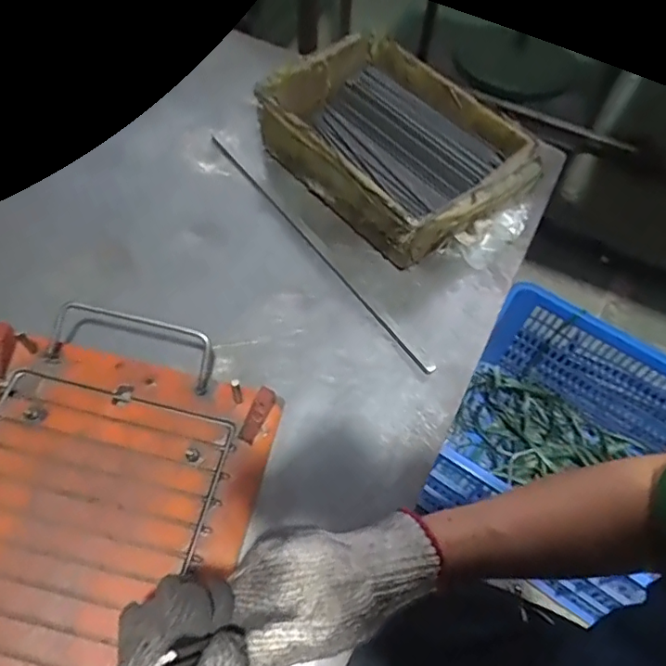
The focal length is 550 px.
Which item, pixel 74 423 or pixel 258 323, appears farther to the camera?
pixel 258 323

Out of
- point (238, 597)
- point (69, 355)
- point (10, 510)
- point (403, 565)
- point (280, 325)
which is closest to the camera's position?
point (238, 597)

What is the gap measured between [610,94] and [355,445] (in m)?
1.695

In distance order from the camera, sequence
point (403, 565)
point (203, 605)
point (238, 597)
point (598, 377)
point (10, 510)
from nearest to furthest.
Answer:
1. point (203, 605)
2. point (238, 597)
3. point (403, 565)
4. point (10, 510)
5. point (598, 377)

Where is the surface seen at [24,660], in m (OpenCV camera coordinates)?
(-0.197, 0.209, 0.348)

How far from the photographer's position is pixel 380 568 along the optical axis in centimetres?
30.7

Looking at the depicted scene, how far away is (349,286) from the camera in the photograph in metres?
0.526

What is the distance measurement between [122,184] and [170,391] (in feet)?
0.812

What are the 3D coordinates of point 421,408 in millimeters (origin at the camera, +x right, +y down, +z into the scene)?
(76, 65, 470)

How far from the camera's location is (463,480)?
3.198 feet

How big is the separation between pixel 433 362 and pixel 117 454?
27.3cm

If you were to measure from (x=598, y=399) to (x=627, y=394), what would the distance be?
0.066 meters

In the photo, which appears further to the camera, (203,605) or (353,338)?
(353,338)

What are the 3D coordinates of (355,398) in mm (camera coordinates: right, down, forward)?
(19, 56, 467)

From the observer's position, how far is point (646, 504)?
339 millimetres

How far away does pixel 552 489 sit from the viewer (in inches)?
14.52

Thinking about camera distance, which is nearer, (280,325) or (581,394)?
(280,325)

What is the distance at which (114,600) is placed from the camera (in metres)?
0.366

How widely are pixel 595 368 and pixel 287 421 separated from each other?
893mm

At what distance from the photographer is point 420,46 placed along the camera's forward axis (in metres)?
1.681

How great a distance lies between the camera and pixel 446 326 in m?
0.513

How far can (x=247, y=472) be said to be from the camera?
0.423m

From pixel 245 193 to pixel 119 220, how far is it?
0.131m
